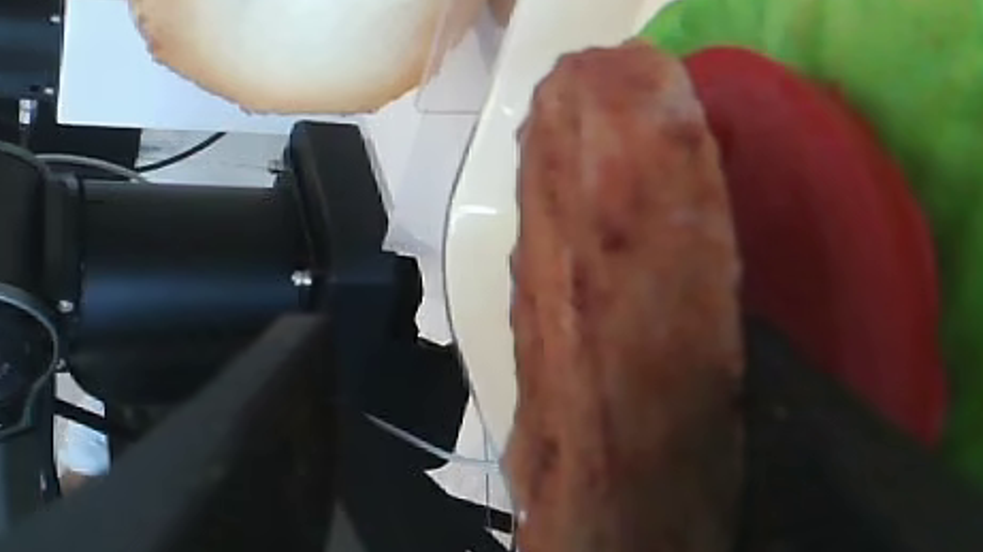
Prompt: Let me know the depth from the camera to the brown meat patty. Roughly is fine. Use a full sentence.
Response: Along the camera's viewing axis, the brown meat patty is 11cm out.

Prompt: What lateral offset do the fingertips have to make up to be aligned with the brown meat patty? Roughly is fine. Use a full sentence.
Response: Measured sideways from the fingers, the position of the brown meat patty is 1cm right.

